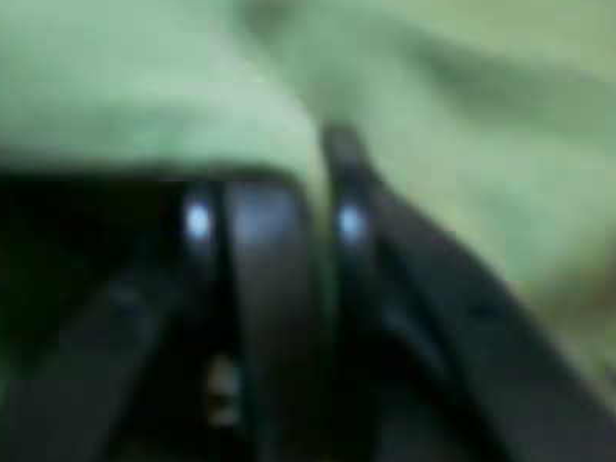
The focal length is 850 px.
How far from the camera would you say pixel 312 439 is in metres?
0.098

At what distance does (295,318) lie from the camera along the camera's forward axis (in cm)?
9.5

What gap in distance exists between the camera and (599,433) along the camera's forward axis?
67mm

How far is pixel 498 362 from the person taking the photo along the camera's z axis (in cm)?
7.5

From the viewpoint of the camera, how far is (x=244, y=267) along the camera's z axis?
0.306 ft

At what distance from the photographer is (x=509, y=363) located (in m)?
0.075

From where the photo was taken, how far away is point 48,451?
0.066 meters
